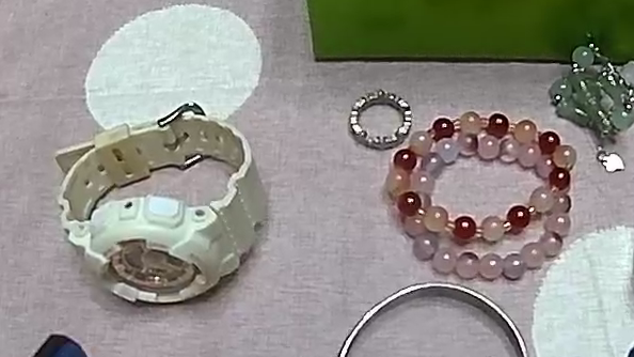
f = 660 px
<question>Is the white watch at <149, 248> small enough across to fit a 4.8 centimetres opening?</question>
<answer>no</answer>
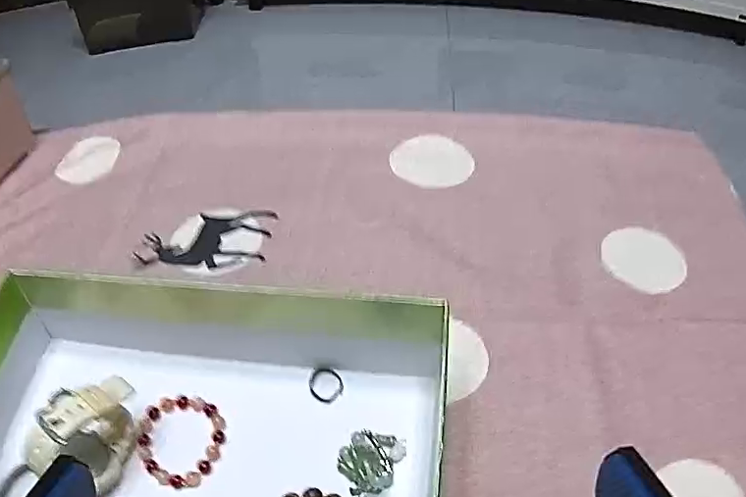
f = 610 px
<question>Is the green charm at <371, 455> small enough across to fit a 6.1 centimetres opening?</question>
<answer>yes</answer>
